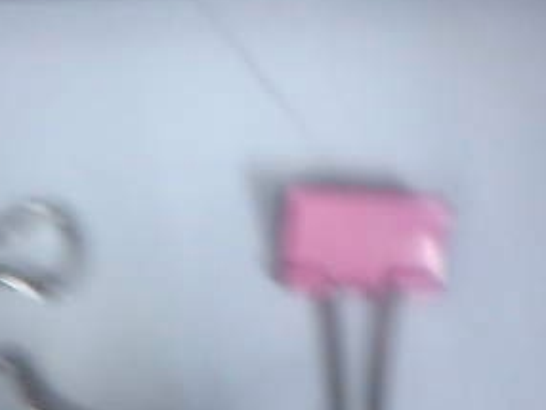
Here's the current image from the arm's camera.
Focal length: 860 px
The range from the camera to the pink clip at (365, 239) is 13.5 cm.
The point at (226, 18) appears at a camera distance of 14.9 cm.
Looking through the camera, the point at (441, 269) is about 14.3 cm away.
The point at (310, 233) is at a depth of 13.4 cm.
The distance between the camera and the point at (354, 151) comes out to 14.7 cm.
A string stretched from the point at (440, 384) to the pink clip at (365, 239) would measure 2.7 cm.
